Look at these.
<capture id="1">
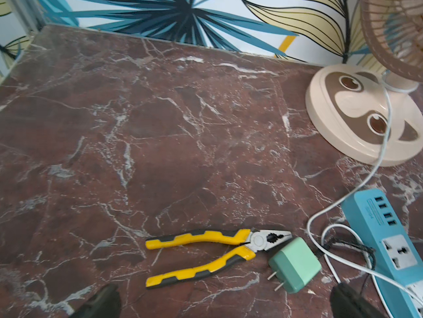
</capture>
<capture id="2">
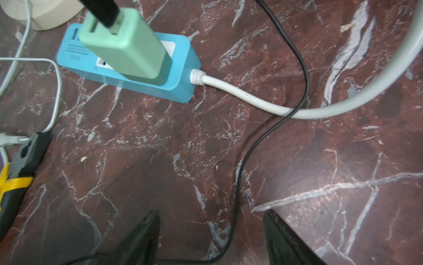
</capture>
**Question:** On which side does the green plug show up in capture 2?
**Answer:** Left.

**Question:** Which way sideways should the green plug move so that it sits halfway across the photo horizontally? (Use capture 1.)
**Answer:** Left.

